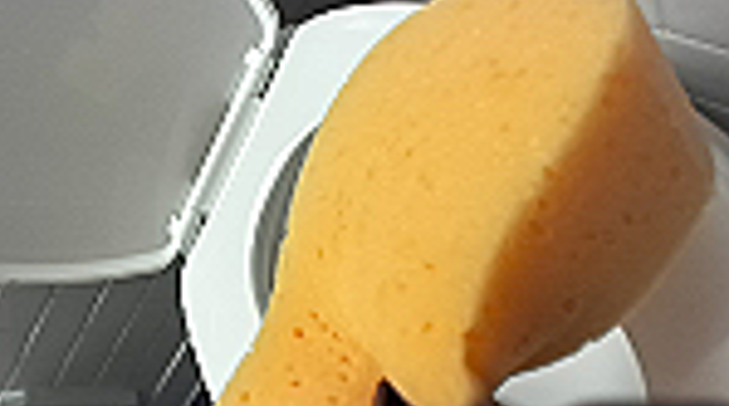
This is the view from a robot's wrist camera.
Q: How far from the camera would you say point (154, 251) is? Tell me briefly.
A: Point (154, 251) has a depth from the camera of 17.1 inches.
Q: How far is point (232, 129) from point (222, 291)? Tell me briefly.
A: The straight-line distance between point (232, 129) and point (222, 291) is 6.2 inches.
Q: closer one? point (232, 129) / point (51, 70)
Tell me briefly.
A: Between point (232, 129) and point (51, 70), the one that comes first in depth is point (51, 70).
